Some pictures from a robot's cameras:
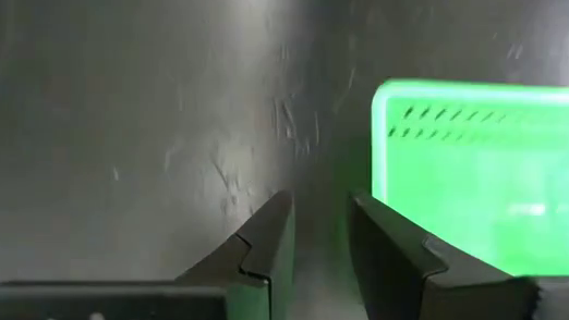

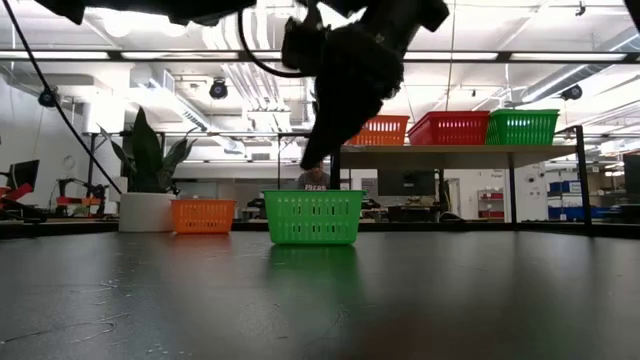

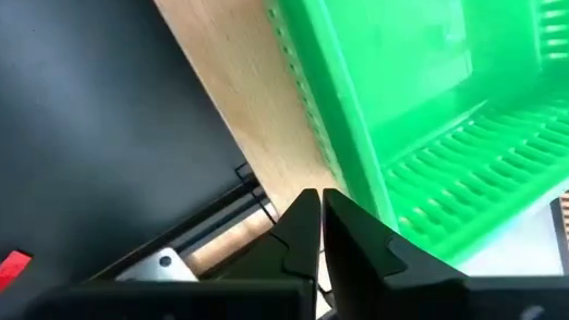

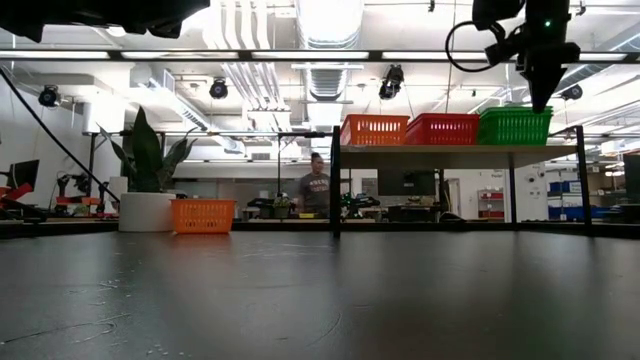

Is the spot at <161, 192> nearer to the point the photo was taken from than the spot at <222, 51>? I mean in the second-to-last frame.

nope

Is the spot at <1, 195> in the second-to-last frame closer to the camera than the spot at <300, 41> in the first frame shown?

nope

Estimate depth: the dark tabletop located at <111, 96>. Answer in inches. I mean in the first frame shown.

7.6 inches

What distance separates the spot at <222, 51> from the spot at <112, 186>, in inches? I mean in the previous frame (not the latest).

7.4 inches

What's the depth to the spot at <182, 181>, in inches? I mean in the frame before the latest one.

11.7 inches

